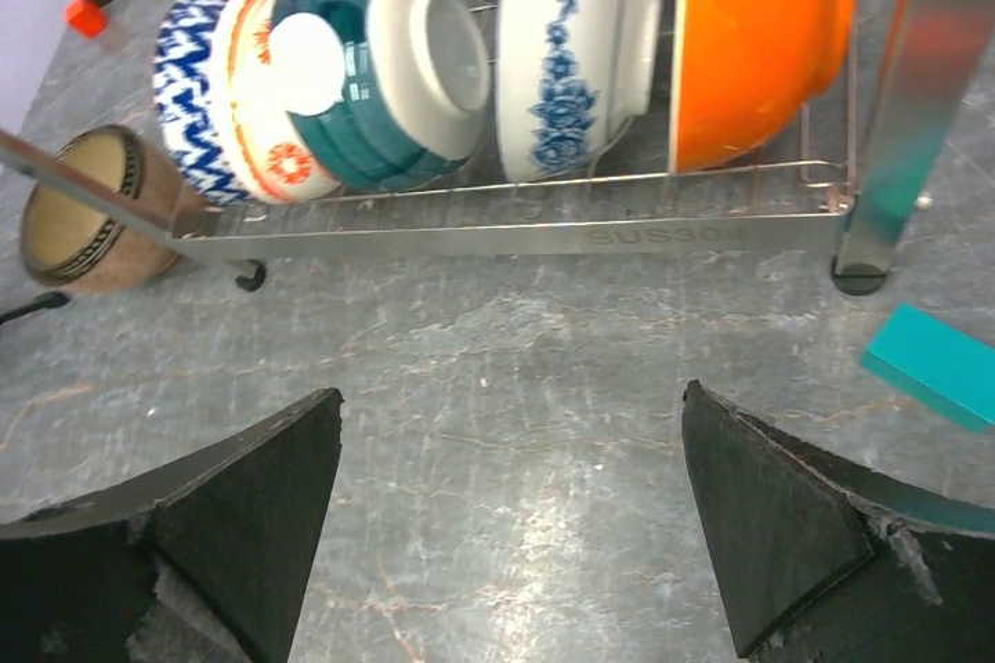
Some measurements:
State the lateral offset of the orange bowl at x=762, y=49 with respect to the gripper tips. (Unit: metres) right: 0.081 m
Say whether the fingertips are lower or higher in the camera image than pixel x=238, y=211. lower
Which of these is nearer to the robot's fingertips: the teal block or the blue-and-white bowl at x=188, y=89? the teal block
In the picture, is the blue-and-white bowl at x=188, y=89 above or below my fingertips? above
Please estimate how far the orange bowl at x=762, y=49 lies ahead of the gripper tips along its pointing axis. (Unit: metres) 0.112 m
